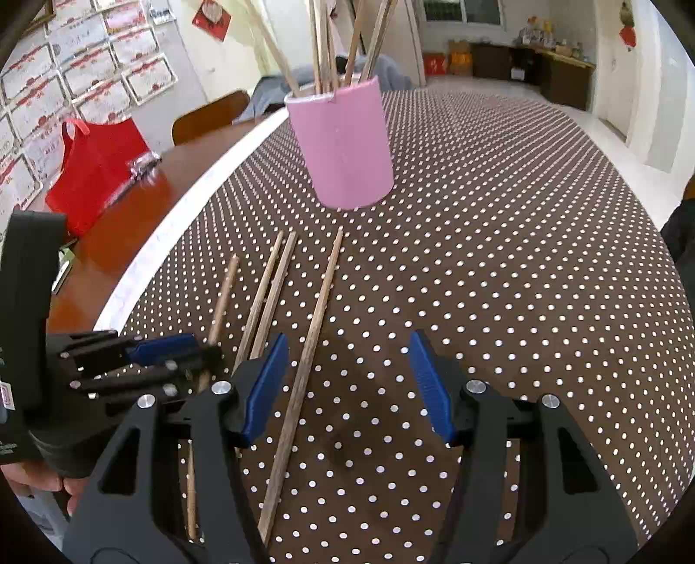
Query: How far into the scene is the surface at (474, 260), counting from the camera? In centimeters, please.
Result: 18.2
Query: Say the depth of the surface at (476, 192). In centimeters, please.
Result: 22.8
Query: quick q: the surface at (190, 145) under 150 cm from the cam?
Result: Yes
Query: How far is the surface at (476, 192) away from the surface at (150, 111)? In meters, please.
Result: 1.317
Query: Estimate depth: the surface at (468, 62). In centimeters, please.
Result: 292.6
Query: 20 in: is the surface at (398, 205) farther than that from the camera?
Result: No
